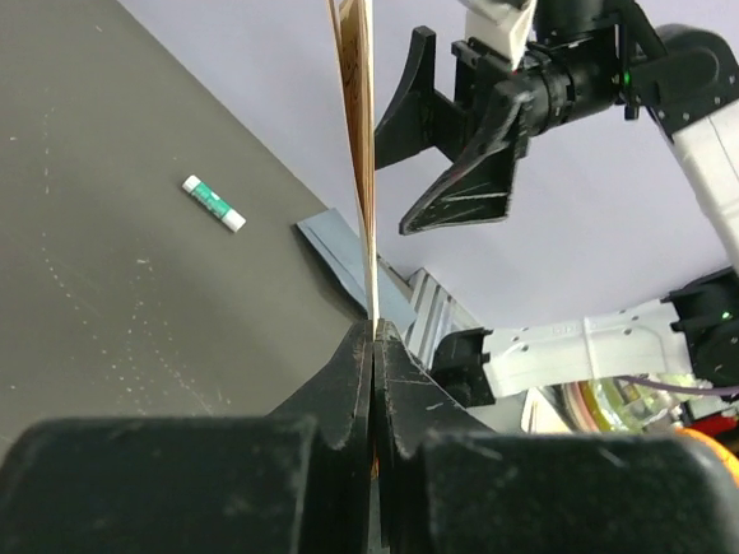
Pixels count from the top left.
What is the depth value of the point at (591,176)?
73.5 cm
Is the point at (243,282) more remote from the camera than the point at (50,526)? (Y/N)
Y
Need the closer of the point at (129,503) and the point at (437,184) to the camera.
the point at (129,503)
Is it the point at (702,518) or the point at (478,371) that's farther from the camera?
the point at (478,371)
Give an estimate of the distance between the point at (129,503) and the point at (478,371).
53.0 cm
